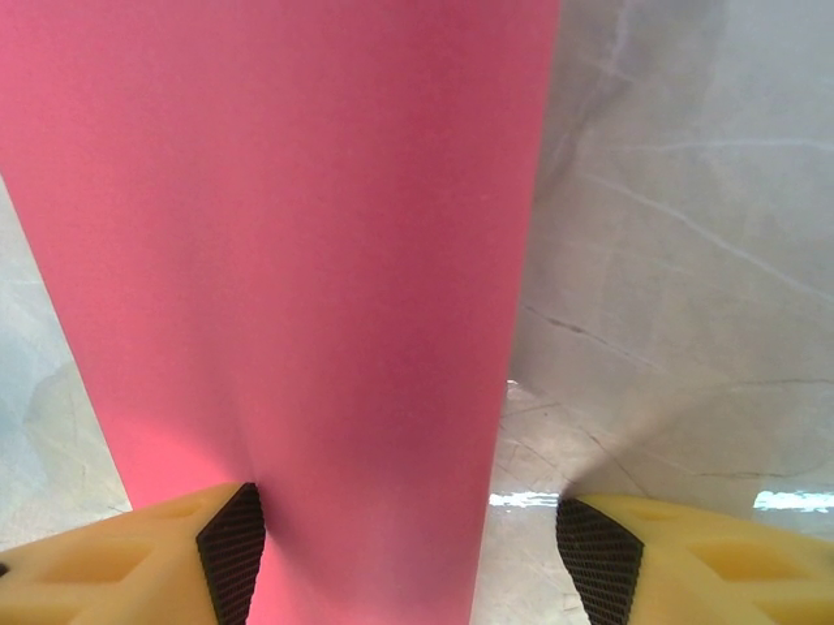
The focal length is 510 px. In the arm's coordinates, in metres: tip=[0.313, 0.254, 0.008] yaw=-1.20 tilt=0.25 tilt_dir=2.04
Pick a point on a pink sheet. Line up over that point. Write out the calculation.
Pink sheet: pixel (270, 195)
Spot straight below the gripper: (418, 507)
Gap right in the image ~ -0.020 m
Gap up in the image ~ 0.056 m
Image right, in the arm's axes = (cos(yaw), sin(yaw)) = (cos(-1.20), sin(-1.20)) = (0.362, -0.932)
Image up, in the arm's axes = (-sin(yaw), cos(yaw)) = (0.932, 0.362)
Move = gap right * image right + gap up * image up = -0.020 * (0.362, -0.932) + 0.056 * (0.932, 0.362) = (0.045, 0.039) m
Target = tip + move = (0.313, 0.254) + (0.045, 0.039) = (0.358, 0.293) m
Distance to move = sqrt(0.045**2 + 0.039**2) = 0.060 m
Lined up to begin with (within 0.02 m)? 0.060 >= 0.02, so no
